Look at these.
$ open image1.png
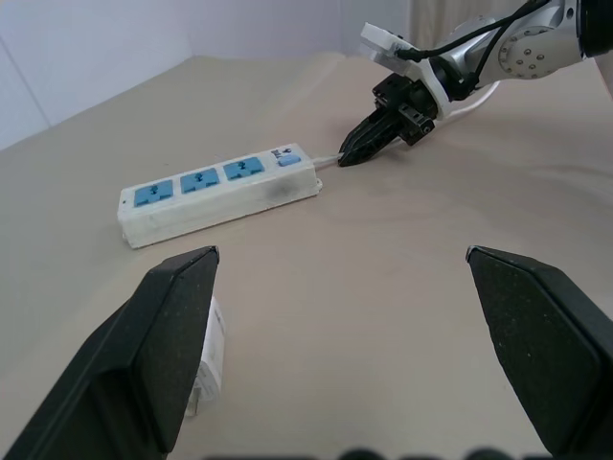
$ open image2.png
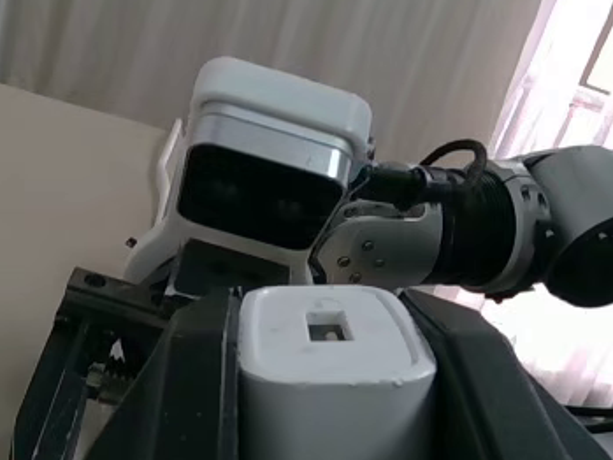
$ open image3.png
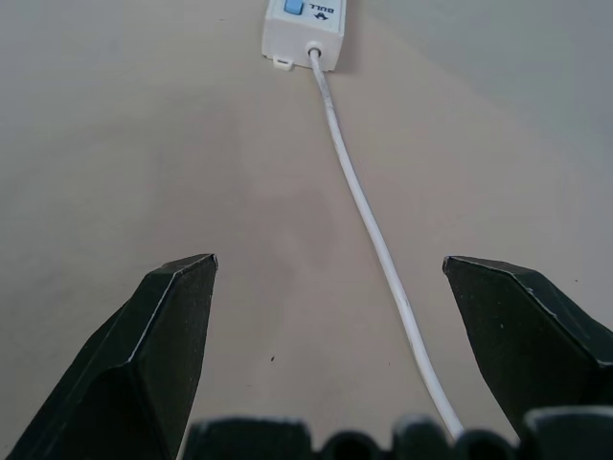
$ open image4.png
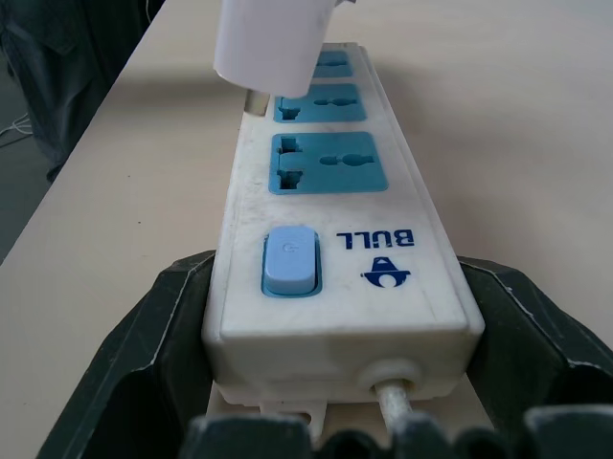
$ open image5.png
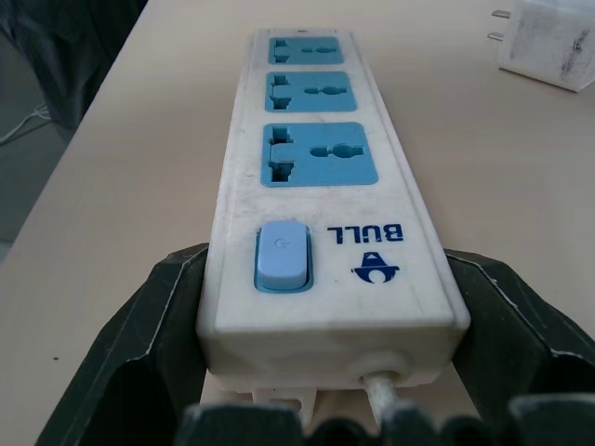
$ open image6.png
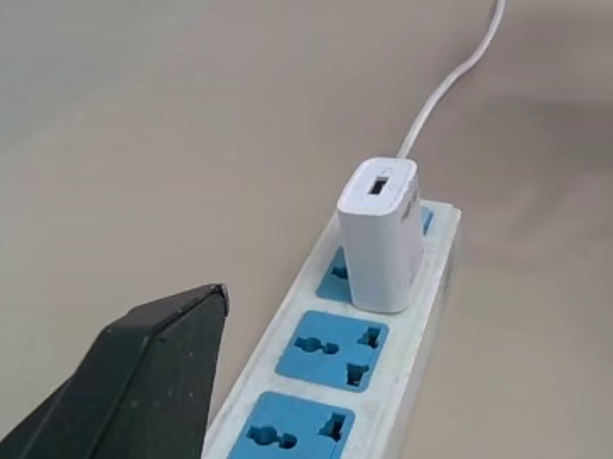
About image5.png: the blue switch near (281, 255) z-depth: 76 mm
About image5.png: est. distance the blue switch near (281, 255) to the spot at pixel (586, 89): 234 mm
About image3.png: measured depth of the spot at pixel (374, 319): 210 mm
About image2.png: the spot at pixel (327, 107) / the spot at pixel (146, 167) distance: 375 mm
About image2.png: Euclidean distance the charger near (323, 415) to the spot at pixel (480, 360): 18 mm
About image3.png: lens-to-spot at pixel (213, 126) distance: 257 mm
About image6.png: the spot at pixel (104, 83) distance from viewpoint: 489 mm
